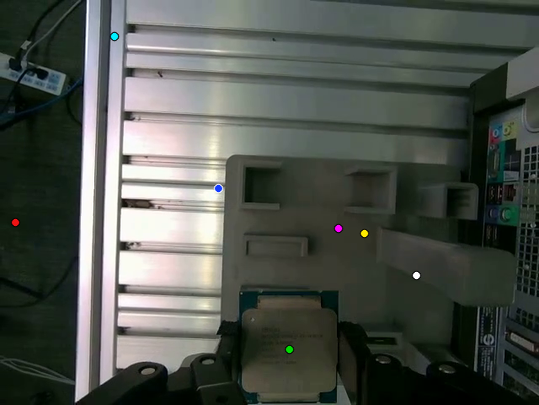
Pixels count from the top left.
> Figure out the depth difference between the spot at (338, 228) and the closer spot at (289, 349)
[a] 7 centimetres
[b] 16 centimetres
b
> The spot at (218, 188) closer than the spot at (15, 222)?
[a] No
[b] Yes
b
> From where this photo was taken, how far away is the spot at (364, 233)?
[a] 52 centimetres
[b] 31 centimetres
b
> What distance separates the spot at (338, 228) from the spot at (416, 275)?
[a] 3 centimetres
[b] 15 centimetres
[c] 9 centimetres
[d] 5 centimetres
c
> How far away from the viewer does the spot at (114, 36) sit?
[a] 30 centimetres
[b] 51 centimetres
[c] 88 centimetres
a
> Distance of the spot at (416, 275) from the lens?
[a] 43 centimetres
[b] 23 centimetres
b
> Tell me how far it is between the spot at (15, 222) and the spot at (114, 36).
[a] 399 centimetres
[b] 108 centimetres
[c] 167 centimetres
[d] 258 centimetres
b
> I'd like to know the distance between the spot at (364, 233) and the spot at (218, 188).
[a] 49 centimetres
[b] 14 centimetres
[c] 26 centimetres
b
